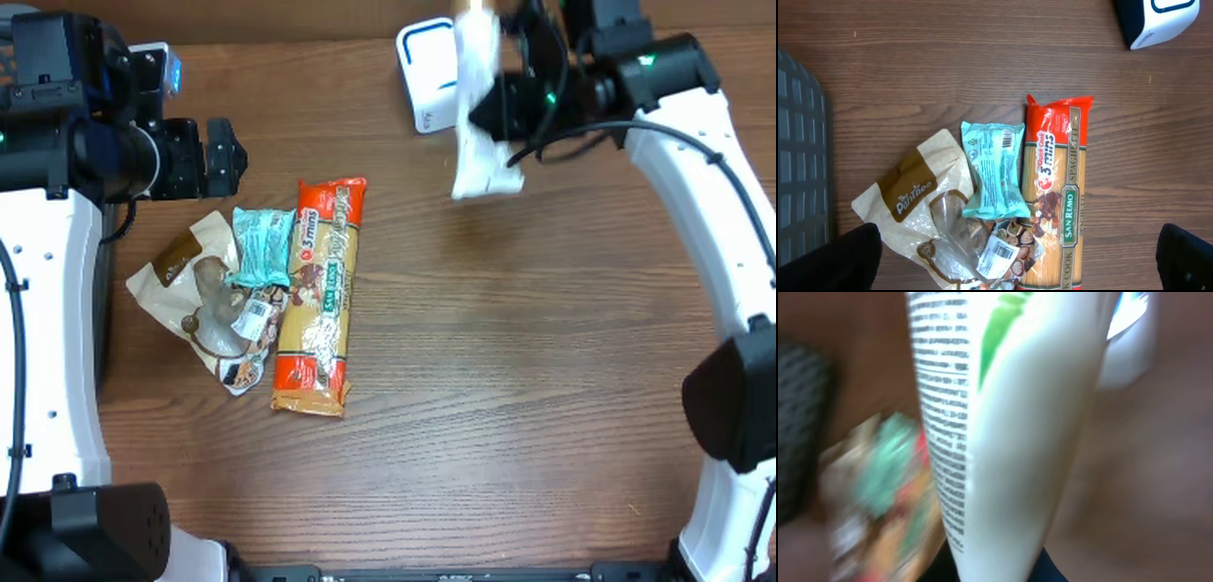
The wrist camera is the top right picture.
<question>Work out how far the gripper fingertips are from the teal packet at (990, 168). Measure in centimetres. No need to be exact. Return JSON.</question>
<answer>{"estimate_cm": 24}</answer>
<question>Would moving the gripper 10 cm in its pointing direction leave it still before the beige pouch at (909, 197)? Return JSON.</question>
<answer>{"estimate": true}</answer>
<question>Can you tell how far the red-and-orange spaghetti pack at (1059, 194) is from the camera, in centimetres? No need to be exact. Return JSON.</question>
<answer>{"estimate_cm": 34}</answer>
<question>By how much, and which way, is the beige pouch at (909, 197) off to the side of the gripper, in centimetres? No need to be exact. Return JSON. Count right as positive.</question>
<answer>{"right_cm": -13}</answer>
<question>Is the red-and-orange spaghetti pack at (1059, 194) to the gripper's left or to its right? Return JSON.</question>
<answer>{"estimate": "right"}</answer>
